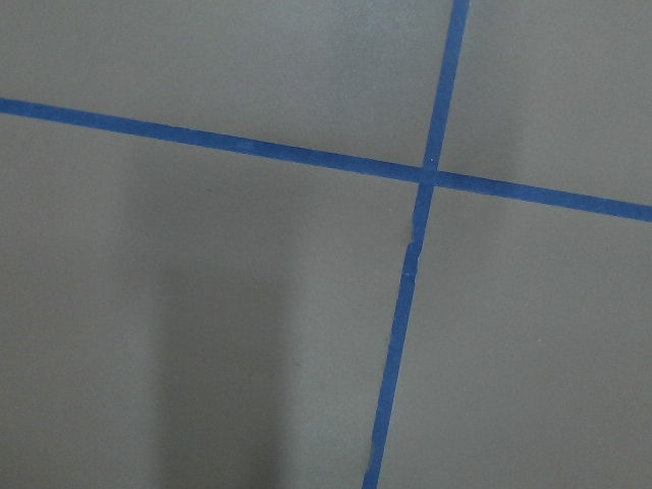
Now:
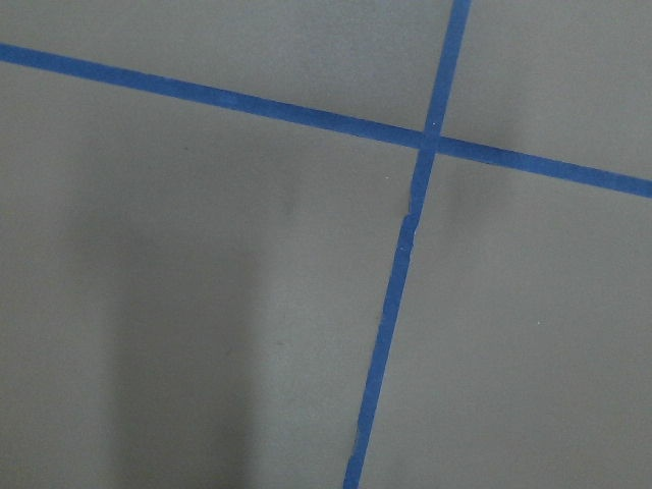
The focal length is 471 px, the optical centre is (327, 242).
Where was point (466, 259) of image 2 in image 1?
[467, 282]
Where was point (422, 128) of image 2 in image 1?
[421, 164]
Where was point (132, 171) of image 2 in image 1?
[163, 212]
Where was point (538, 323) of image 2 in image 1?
[539, 340]
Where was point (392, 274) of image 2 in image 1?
[399, 298]
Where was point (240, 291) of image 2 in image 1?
[261, 317]
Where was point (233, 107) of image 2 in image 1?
[251, 152]
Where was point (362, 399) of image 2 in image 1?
[375, 416]
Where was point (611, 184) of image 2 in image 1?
[601, 209]
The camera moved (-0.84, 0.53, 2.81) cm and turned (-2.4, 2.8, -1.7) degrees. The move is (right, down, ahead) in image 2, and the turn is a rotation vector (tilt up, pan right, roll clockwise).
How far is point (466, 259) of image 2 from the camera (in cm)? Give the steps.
In image 1: (467, 282)
Lens distortion: small
Without the rotation = (467, 282) rotated by (2.4, -2.8, 1.7) degrees = (441, 266)
Shift in x = 441 - 466 = -25 px
Pixels from centre = 441 - 327 = 114 px
Depth = (focal length * move right - pixels from centre * move ahead) / shift = (471 * (-0.84) - 114 * 2.81) / (-25) = (-395.64 - 320.34) / (-25) = -715.98 / (-25) = 28.6 cm
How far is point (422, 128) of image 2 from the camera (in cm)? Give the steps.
In image 1: (421, 164)
Lens distortion: small
Without the rotation = (421, 164) rotated by (2.4, -2.8, 1.7) degrees = (400, 147)
Shift in x = 400 - 422 = -22 px
Pixels from centre = 400 - 327 = 73 px
Depth = (focal length * move right - pixels from centre * move ahead) / shift = (471 * (-0.84) - 73 * 2.81) / (-22) = (-395.64 - 205.13) / (-22) = -600.77 / (-22) = 27.3 cm
